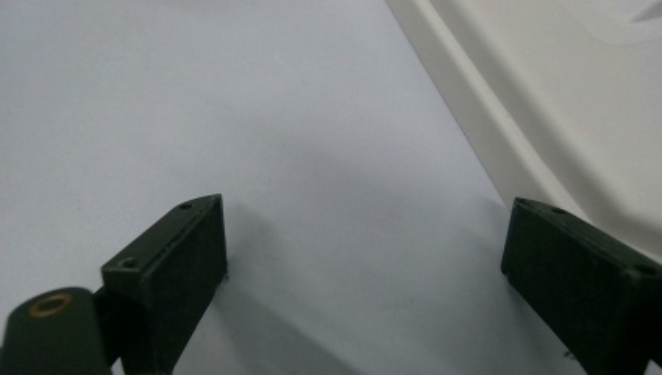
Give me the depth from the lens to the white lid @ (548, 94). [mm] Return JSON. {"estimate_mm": 97}
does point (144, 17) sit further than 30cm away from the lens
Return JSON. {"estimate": false}
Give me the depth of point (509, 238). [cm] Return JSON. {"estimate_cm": 8.8}
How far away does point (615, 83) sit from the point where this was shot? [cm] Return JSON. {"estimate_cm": 9.8}
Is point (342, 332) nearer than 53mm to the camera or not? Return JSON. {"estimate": false}
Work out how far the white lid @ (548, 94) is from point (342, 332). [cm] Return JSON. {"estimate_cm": 9.0}
